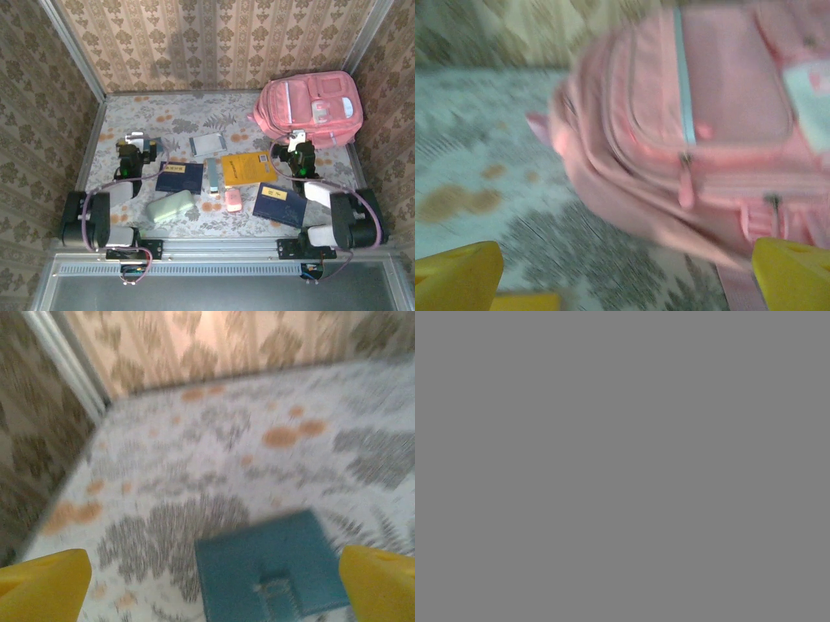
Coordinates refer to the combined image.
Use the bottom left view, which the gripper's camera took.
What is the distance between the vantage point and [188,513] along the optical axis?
0.850ft

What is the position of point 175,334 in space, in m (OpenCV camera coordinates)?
(-0.058, -0.221, 0.420)

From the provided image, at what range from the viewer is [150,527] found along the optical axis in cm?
25.7

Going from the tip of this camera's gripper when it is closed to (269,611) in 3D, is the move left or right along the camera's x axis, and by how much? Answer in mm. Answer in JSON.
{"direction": "right", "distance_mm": 38}

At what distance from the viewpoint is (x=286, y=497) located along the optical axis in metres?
0.246

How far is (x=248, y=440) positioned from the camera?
1.035 ft

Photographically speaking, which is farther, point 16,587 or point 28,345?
point 28,345

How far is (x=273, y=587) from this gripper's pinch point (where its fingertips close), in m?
0.105

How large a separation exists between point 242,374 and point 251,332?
2.81 inches

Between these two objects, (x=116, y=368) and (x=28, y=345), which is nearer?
(x=28, y=345)

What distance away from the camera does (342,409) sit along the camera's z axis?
31.7 cm

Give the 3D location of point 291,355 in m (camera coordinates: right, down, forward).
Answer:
(0.139, -0.190, 0.427)

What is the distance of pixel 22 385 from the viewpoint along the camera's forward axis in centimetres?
36.5

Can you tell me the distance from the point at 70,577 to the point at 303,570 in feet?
0.505

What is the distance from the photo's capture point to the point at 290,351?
423 mm

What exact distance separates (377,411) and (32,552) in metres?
0.424

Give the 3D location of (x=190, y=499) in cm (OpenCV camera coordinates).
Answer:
(-2.1, 3.5, 27.1)

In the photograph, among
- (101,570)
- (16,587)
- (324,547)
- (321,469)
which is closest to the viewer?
(16,587)

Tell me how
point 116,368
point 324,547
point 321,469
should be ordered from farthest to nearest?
point 116,368, point 321,469, point 324,547

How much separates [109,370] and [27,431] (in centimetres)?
18.8

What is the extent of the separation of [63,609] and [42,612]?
0.036 feet

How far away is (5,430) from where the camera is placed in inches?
13.17

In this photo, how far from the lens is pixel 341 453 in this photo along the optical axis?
27.0 cm

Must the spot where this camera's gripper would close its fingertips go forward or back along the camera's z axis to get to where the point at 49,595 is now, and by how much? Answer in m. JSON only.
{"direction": "back", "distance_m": 0.021}

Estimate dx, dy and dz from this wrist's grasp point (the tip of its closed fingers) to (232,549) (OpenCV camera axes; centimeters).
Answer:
(1.6, 3.1, 10.4)

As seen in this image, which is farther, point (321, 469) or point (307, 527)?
point (321, 469)

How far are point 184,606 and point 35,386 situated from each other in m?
0.388
